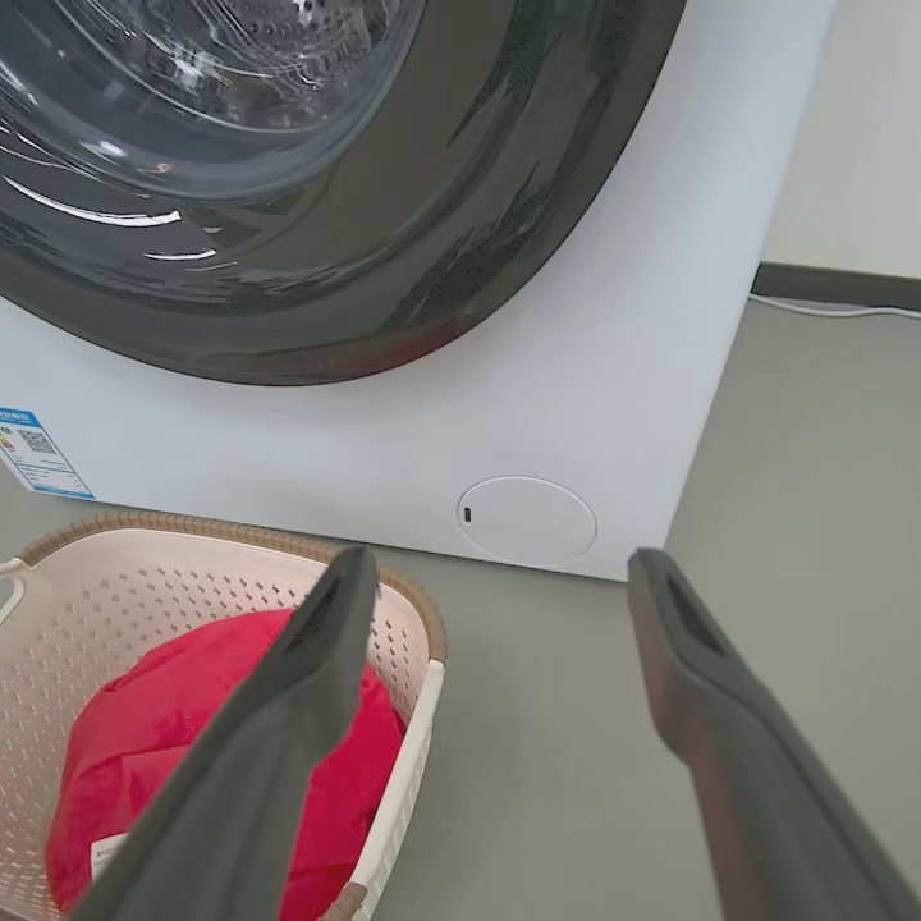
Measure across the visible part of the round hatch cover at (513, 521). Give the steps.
True span ≈ 12.0 cm
Edge pixels: (458, 521), (596, 521)
Span in the image = 596 - 458 = 138 px
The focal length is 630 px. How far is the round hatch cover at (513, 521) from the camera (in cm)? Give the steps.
Depth = focal length × true span / span in the image = 630 × 12.0 / 138 = 54.8 cm
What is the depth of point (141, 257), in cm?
36.6
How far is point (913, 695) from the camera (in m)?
0.543
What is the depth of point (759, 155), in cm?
29.8
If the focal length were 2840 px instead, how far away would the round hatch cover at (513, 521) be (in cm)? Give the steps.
Depth = focal length × true span / span in the image = 2840 × 12.0 / 138 = 247.0 cm
